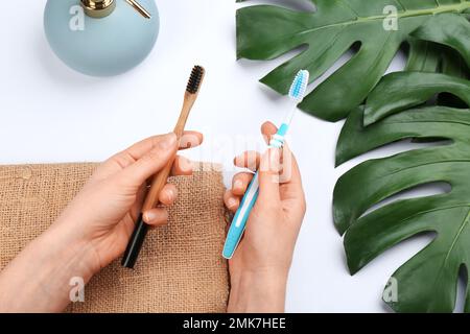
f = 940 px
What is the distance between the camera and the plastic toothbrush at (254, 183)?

I'd say 34 in.

